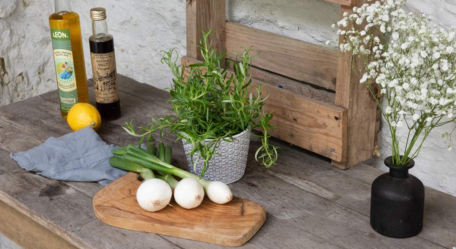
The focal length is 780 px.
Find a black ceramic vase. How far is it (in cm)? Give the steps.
Position in the image: (397, 202)
Endpoints: (392, 157), (397, 237)
Apparent span = √((397 − 392)² + (237 − 157)²) = 80 px
Real span ≈ 14.4 cm
Depth = focal length × real span ÷ apparent span = 780 × 14.4 ÷ 80 = 140.4 cm
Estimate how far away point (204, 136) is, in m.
1.50
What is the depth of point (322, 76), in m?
1.75
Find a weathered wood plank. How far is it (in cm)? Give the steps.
Position in the image: (303, 119)
Endpoints: (185, 56), (345, 144)
Apparent span = √((345 − 185)² + (144 − 56)²) = 183 px
Real span ≈ 38.8 cm
Depth = focal length × real span ÷ apparent span = 780 × 38.8 ÷ 183 = 165.4 cm
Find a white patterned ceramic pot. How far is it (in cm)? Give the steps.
Position in the image: (225, 161)
Endpoints: (190, 171), (248, 150)
Apparent span = √((248 − 190)² + (171 − 150)²) = 62 px
Real span ≈ 12.3 cm
Depth = focal length × real span ÷ apparent span = 780 × 12.3 ÷ 62 = 154.7 cm
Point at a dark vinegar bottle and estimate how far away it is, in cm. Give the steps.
Position in the image: (103, 67)
Endpoints: (97, 7), (110, 120)
Apparent span = √((110 − 97)² + (120 − 7)²) = 114 px
Real span ≈ 26.2 cm
Depth = focal length × real span ÷ apparent span = 780 × 26.2 ÷ 114 = 179.3 cm
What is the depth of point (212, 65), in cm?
157.3
